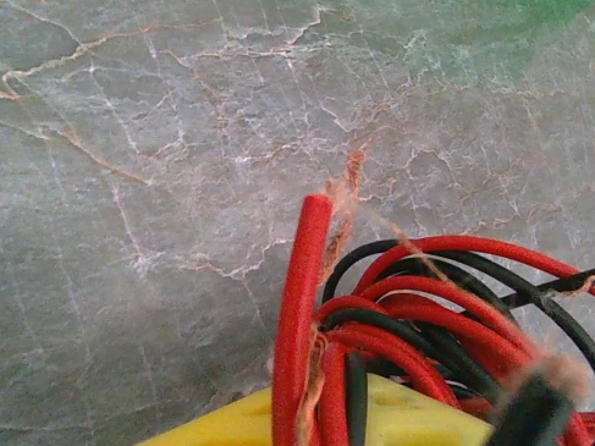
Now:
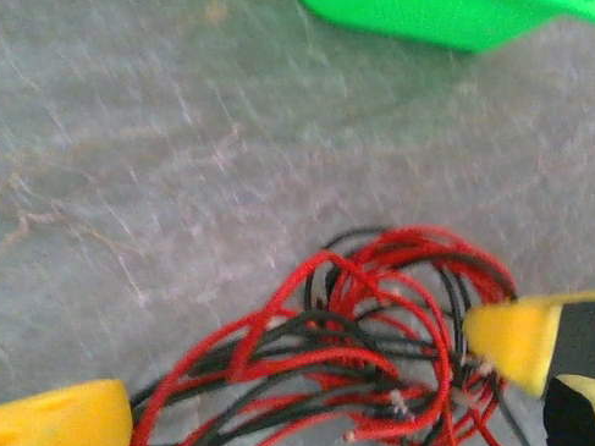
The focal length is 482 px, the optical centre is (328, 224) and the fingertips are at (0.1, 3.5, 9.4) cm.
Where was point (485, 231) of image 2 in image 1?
out of view
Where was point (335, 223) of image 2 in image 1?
[432, 180]
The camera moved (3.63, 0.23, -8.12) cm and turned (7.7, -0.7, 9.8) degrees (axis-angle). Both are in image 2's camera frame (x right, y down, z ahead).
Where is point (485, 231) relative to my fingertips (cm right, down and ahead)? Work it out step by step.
In image 1: out of view, so can't triangulate
Depth by eye ≈ 33.1 cm
Right of the camera = (x − centre x) × depth ÷ focal length = (485 − 328) × 33.1 ÷ 482 = 10.8 cm
Down from the camera = (y − centre y) × depth ÷ focal length = (231 − 224) × 33.1 ÷ 482 = 0.5 cm
Offset = (right, down, depth) − fingertips = (10.8, 0.5, 33.1) − (0.1, 3.5, 9.4) = (10.7, -3.0, 23.7) cm
Is that point where the fingertips would close? no
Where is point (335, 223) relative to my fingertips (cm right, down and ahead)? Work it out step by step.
In image 1: (432, 180)
Lens distortion: small
Corrected for the turn = (432, 180) rotated by (-7.7, 0.7, -9.8) degrees = (434, 227)
Shift in x = 434 − 335 = 99 px
Pixels from centre = 434 − 328 = 106 px
Depth = (focal length × move right − pixels from centre × move ahead) ÷ shift = (482 × 3.63 − 106 × (-8.12)) ÷ 99 = (1749.66 − (-860.72)) ÷ 99 = 2610.38 ÷ 99 = 26.4 cm
Right of the camera = (x − centre x) × depth ÷ focal length = (335 − 328) × 26.4 ÷ 482 = 0.4 cm
Down from the camera = (y − centre y) × depth ÷ focal length = (223 − 224) × 26.4 ÷ 482 = -0.1 cm
Offset = (right, down, depth) − fingertips = (0.4, -0.1, 26.4) − (0.1, 3.5, 9.4) = (0.3, -3.6, 17.0) cm
Is that point where the fingertips would close? no
